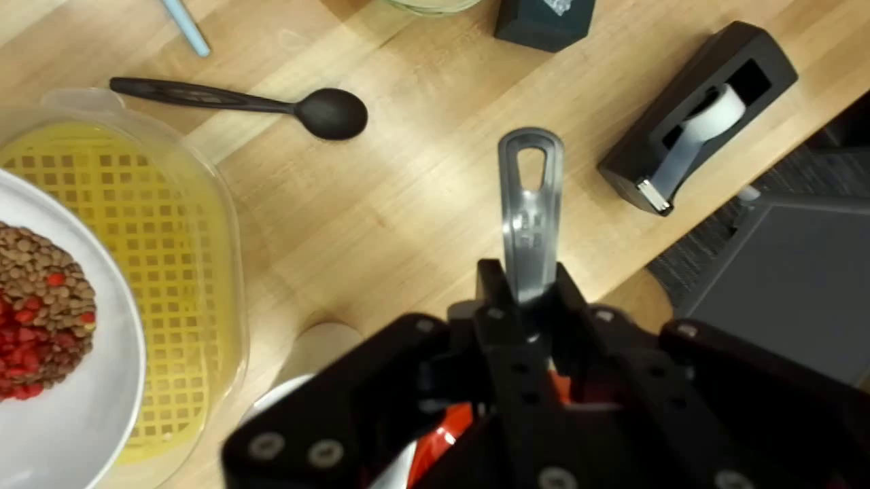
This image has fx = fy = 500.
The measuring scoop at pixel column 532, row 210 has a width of 17 mm.
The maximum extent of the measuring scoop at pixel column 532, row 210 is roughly 52 mm.
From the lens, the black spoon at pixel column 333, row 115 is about 332 mm away.
